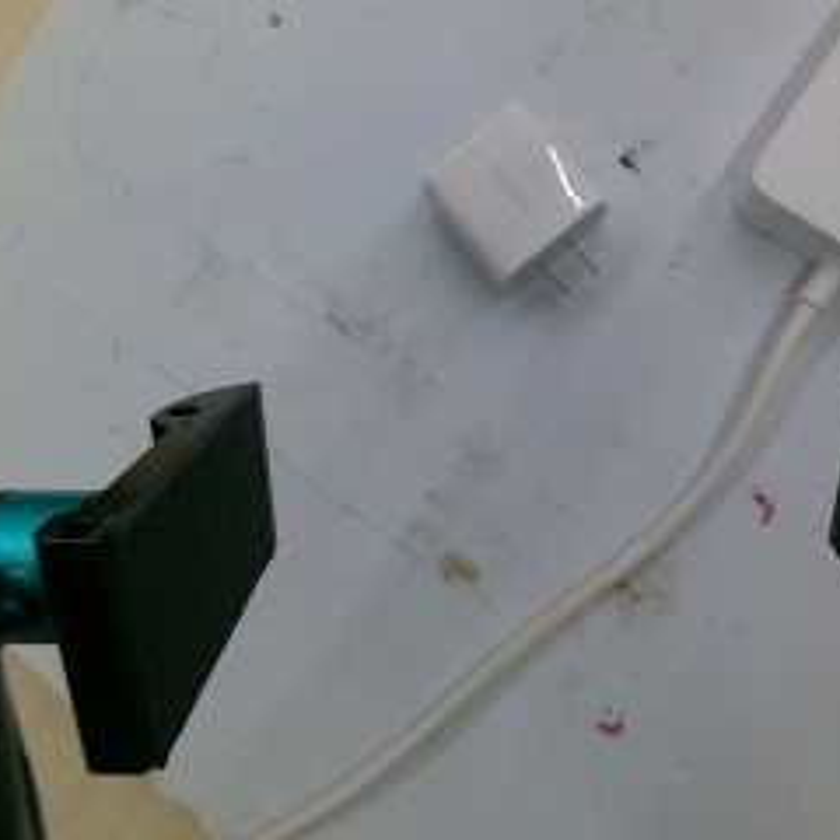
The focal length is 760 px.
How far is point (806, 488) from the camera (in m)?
0.268
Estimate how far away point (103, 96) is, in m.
0.313
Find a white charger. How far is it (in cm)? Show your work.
Location: (519, 201)
Edges: (467, 140), (561, 253)
Size in pixels = sqrt((561 - 467)**2 + (253 - 140)**2) = 147 px
Physical size ~ 5.1 cm
Depth = focal length * physical size / size in pixels = 760 * 5.1 / 147 = 26.4 cm
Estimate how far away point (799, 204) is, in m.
0.244
